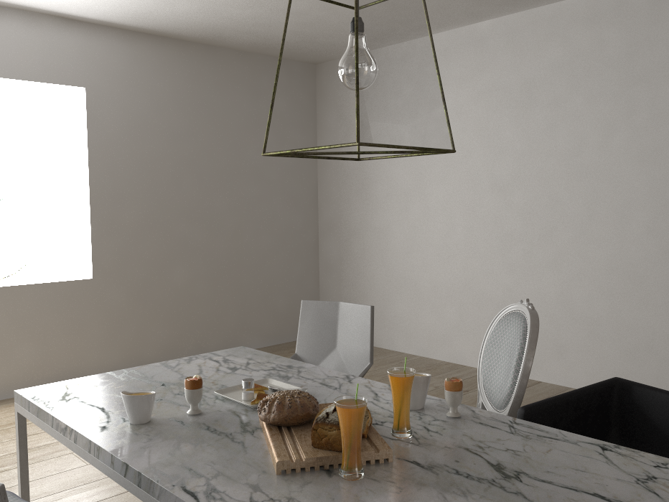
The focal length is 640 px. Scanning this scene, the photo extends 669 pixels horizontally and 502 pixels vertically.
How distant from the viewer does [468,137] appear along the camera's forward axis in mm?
4393

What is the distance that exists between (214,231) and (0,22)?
1953mm

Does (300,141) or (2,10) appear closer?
(2,10)

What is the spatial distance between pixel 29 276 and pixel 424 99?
12.6 ft

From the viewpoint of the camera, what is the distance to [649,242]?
3.54 meters

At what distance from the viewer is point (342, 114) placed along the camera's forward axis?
530 cm

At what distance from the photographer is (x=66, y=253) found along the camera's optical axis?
456cm

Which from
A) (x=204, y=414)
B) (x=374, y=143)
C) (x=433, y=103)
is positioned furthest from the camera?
(x=204, y=414)

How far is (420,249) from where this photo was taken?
4773mm

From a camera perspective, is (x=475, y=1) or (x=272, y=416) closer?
(x=272, y=416)

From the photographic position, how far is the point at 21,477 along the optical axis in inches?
80.6

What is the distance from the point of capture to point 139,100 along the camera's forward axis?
14.6ft

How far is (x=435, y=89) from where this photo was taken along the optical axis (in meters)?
1.38

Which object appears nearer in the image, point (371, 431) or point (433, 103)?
point (433, 103)

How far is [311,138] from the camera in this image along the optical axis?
5.52 m

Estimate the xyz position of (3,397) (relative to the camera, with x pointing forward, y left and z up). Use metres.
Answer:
(3.94, 2.02, -0.90)

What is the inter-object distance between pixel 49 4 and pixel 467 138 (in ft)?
9.12

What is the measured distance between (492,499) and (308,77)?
4.69 metres

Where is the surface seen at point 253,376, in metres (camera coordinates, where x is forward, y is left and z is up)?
(2.15, 0.27, -0.42)

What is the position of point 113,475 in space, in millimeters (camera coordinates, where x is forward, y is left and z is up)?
(1502, 517, -523)

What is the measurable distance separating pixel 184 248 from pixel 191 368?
2.56 metres

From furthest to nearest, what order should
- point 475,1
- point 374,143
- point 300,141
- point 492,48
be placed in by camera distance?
point 300,141
point 492,48
point 475,1
point 374,143

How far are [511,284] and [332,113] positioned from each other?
7.14 ft
